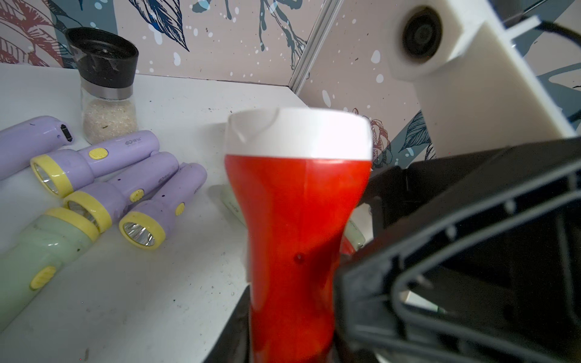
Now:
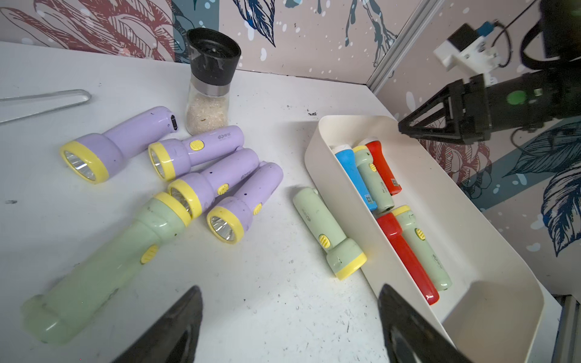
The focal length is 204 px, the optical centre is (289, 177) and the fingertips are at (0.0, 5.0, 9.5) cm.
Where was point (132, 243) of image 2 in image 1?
[17, 269]
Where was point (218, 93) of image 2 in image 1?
[119, 97]
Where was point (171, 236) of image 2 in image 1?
[72, 252]
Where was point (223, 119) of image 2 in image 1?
[130, 124]
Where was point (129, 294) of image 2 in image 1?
[20, 328]
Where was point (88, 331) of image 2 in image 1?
out of view
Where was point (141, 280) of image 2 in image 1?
[37, 308]
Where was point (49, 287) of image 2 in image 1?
out of view
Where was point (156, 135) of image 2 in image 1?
[42, 148]
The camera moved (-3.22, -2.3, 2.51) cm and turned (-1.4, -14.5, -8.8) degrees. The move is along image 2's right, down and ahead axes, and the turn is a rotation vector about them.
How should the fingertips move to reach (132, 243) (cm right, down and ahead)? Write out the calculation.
Match in image 1: (17, 269)
Lens distortion: small
Without the rotation = (17, 269) rotated by (1.4, 14.5, 8.8) degrees = (120, 213)
Parallax in y = 213 − 243 = -30 px
Pixels from centre = 213 − 177 = 36 px
Depth = (focal length × move down − pixels from centre × move ahead) / parallax = (204 × (-2.3) − 36 × 2.51) / (-30) = (-469.2 − 90.36) / (-30) = -559.56 / (-30) = 18.7 cm
Right of the camera ≈ -14.4 cm
Down from the camera ≈ 5.6 cm
Offset = (right, down, depth) − fingertips = (-14.4, 5.6, 18.7) − (0.0, 5.0, 9.5) = (-14.4, 0.6, 9.2) cm
If I closed now, would that point be between the fingertips? no
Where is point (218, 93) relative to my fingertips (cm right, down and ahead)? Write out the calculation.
Match in image 1: (119, 97)
Lens distortion: small, but non-square pixels can throw off triangulation
Depth by eye ≈ 27.1 cm
Right of the camera ≈ -9.4 cm
Down from the camera ≈ -10.4 cm
Offset = (right, down, depth) − fingertips = (-9.4, -10.4, 27.1) − (0.0, 5.0, 9.5) = (-9.4, -15.4, 17.6) cm
If I closed now, would that point be between the fingertips? no
